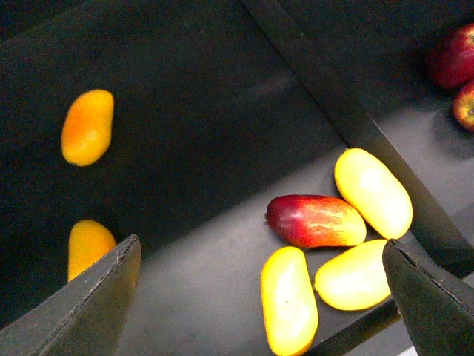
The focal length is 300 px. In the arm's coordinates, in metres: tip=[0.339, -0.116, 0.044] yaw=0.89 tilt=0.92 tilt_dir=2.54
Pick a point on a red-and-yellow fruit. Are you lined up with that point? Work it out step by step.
Red-and-yellow fruit: pixel (315, 221)
Going straight down, the gripper lands at: (264, 285)
Error right in the picture ≈ 0.057 m
Error up in the picture ≈ 0.066 m
Picture right, in the arm's axes = (cos(yaw), sin(yaw)) = (cos(0.89), sin(0.89)) = (0.629, 0.777)
Picture up, in the arm's axes = (-sin(yaw), cos(yaw)) = (-0.777, 0.629)
Move = error right × picture right + error up × picture up = 0.057 × (0.629, 0.777) + 0.066 × (-0.777, 0.629) = (-0.015, 0.086) m
New position = tip + move = (0.339, -0.116) + (-0.015, 0.086) = (0.324, -0.030) m
Distance to move = √((-0.015)² + 0.086²) = 0.087 m
Lined up (within 0.02 m)? 0.087 ≥ 0.02, so no
